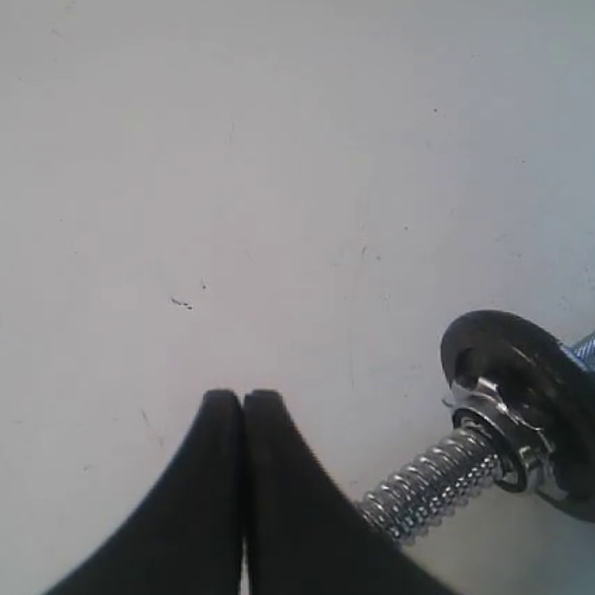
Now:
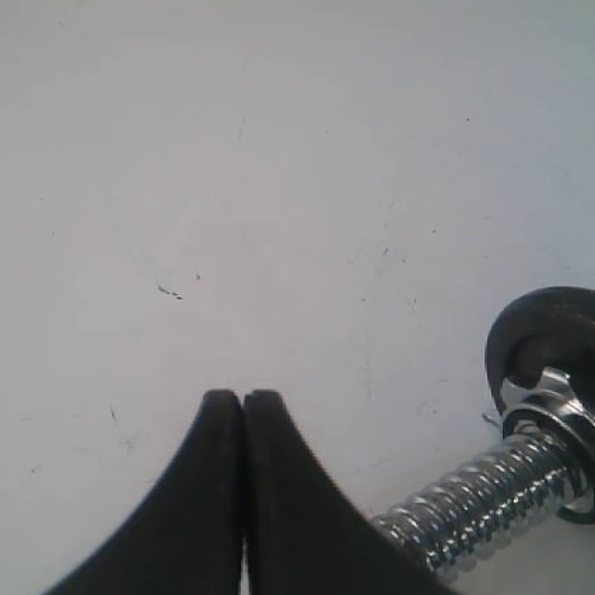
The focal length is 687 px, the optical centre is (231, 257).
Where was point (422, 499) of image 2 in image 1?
[385, 486]
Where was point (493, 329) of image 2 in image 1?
[444, 339]
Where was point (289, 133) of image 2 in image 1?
[275, 135]
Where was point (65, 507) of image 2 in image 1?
[115, 498]
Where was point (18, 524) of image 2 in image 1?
[80, 514]
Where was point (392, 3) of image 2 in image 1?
out of view
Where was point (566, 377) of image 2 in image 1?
[494, 385]
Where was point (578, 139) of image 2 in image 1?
[536, 122]
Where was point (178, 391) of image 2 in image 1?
[195, 393]
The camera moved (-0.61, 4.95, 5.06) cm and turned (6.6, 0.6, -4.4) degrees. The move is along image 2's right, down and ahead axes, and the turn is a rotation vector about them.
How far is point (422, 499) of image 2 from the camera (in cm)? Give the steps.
In image 1: (385, 486)
Lens distortion: small
Without the rotation = (385, 486) rotated by (-6.6, -0.6, 4.4) degrees = (363, 589)
Disparity in y = 589 - 499 = 90 px
Pixels from centre = 589 - 257 = 332 px
Depth = (focal length · move down - pixels from centre · move ahead) / disparity = (687 · 4.95 - 332 · 5.06) / 90 = (3400.65 - 1679.92) / 90 = 1720.73 / 90 = 19.1 cm
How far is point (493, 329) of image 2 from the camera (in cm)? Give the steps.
In image 1: (444, 339)
Lens distortion: small
Without the rotation = (444, 339) rotated by (-6.6, -0.6, 4.4) degrees = (431, 437)
Disparity in y = 437 - 329 = 108 px
Pixels from centre = 437 - 257 = 180 px
Depth = (focal length · move down - pixels from centre · move ahead) / disparity = (687 · 4.95 - 180 · 5.06) / 108 = (3400.65 - 910.8) / 108 = 2489.85 / 108 = 23.1 cm
